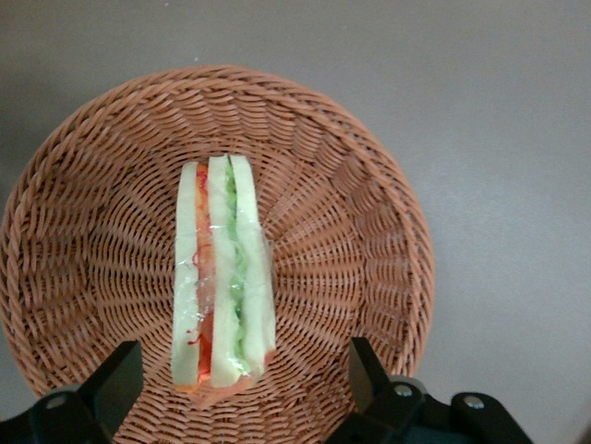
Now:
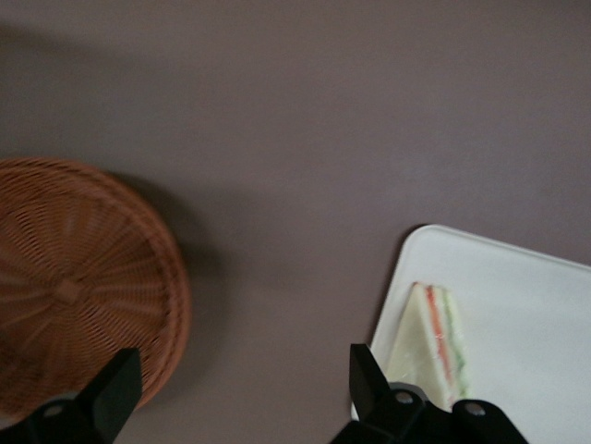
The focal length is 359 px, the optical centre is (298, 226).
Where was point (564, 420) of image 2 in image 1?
out of view
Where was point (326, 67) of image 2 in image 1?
out of view
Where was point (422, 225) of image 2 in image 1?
out of view
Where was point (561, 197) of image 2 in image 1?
out of view
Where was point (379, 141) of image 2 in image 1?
out of view
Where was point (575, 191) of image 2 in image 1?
out of view
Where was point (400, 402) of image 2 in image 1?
on the gripper
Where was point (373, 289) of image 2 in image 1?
out of view
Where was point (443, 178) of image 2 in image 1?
out of view
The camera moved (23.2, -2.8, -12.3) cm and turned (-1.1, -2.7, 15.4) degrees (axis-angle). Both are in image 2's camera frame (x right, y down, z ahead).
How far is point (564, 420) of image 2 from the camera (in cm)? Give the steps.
Match in image 1: out of view, so can't triangulate
Depth ≈ 43.7 cm
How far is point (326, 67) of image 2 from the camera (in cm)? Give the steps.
Match in image 1: out of view, so can't triangulate
Depth ≈ 39.1 cm
